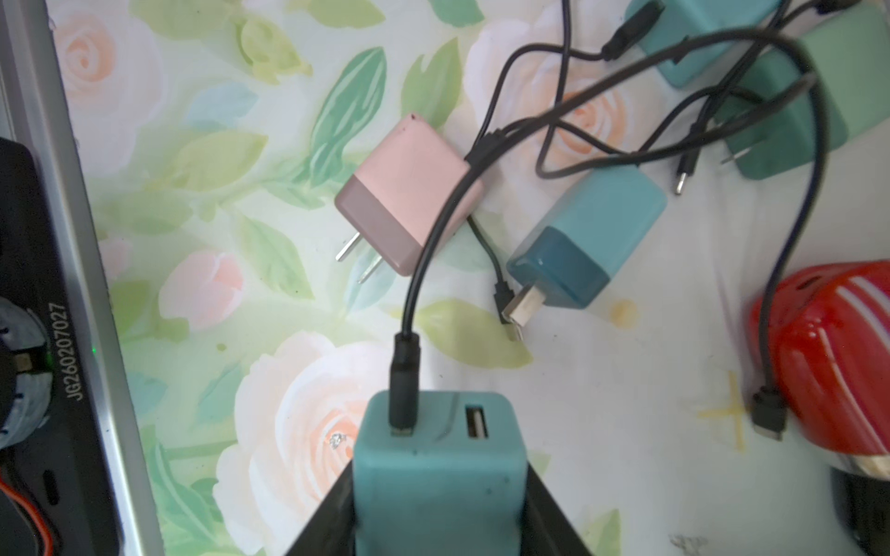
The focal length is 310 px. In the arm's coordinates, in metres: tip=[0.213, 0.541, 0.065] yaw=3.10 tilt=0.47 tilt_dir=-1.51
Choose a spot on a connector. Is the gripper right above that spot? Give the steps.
Connector: pixel (769, 419)
Spot straight below the gripper: (444, 410)
Gap right in the image ≈ 0.132 m
Gap up in the image ≈ 0.003 m
Image right, in the arm's axes = (cos(yaw), sin(yaw)) = (cos(3.10), sin(3.10)) = (-0.999, 0.042)
Image up, in the arm's axes = (-sin(yaw), cos(yaw)) = (-0.042, -0.999)
Move = gap right * image right + gap up * image up = 0.132 * (-0.999, 0.042) + 0.003 * (-0.042, -0.999) = (-0.132, 0.003) m
Target = tip + move = (0.213, 0.541) + (-0.132, 0.003) = (0.081, 0.544) m
Length of the move = sqrt((-0.132)^2 + 0.003^2) = 0.132 m
Lined up (within 0.02 m)? 0.132 >= 0.02, so no
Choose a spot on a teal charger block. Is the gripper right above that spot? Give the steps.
Teal charger block: pixel (435, 481)
Spot straight below the gripper: (444, 410)
Gap right in the image ≈ 0.001 m
Gap up in the image ≈ 0.011 m (measured in the arm's xy plane; from this camera angle, the point appears below the landing spot)
Image right, in the arm's axes = (cos(yaw), sin(yaw)) = (cos(3.10), sin(3.10)) = (-0.999, 0.042)
Image up, in the arm's axes = (-sin(yaw), cos(yaw)) = (-0.042, -0.999)
Move = gap right * image right + gap up * image up = 0.001 * (-0.999, 0.042) + 0.011 * (-0.042, -0.999) = (-0.001, -0.011) m
Target = tip + move = (0.213, 0.541) + (-0.001, -0.011) = (0.212, 0.530) m
Length of the move = sqrt((-0.001)^2 + (-0.011)^2) = 0.011 m
Lined up (within 0.02 m)? 0.011 < 0.02, so yes
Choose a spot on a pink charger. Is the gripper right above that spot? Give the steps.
Pink charger: pixel (409, 198)
Spot straight below the gripper: (444, 410)
Gap right in the image ≈ -0.012 m
Gap up in the image ≈ 0.081 m
Image right, in the arm's axes = (cos(yaw), sin(yaw)) = (cos(3.10), sin(3.10)) = (-0.999, 0.042)
Image up, in the arm's axes = (-sin(yaw), cos(yaw)) = (-0.042, -0.999)
Move = gap right * image right + gap up * image up = -0.012 * (-0.999, 0.042) + 0.081 * (-0.042, -0.999) = (0.009, -0.081) m
Target = tip + move = (0.213, 0.541) + (0.009, -0.081) = (0.222, 0.460) m
Length of the move = sqrt(0.009^2 + (-0.081)^2) = 0.081 m
Lined up (within 0.02 m)? 0.081 >= 0.02, so no
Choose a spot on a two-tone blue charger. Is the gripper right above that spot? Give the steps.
Two-tone blue charger: pixel (584, 238)
Spot straight below the gripper: (444, 410)
Gap right in the image ≈ 0.044 m
Gap up in the image ≈ 0.066 m
Image right, in the arm's axes = (cos(yaw), sin(yaw)) = (cos(3.10), sin(3.10)) = (-0.999, 0.042)
Image up, in the arm's axes = (-sin(yaw), cos(yaw)) = (-0.042, -0.999)
Move = gap right * image right + gap up * image up = 0.044 * (-0.999, 0.042) + 0.066 * (-0.042, -0.999) = (-0.047, -0.064) m
Target = tip + move = (0.213, 0.541) + (-0.047, -0.064) = (0.166, 0.477) m
Length of the move = sqrt((-0.047)^2 + (-0.064)^2) = 0.079 m
Lined up (within 0.02 m)? 0.079 >= 0.02, so no
